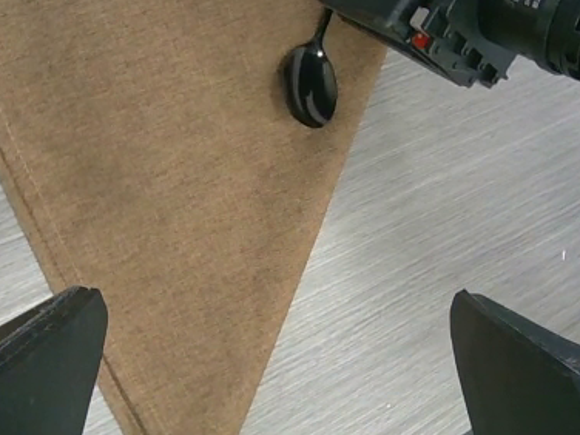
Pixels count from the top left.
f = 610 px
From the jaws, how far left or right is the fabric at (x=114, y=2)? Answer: Just about 0.085 m left.
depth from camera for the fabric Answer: It's about 0.309 m away.
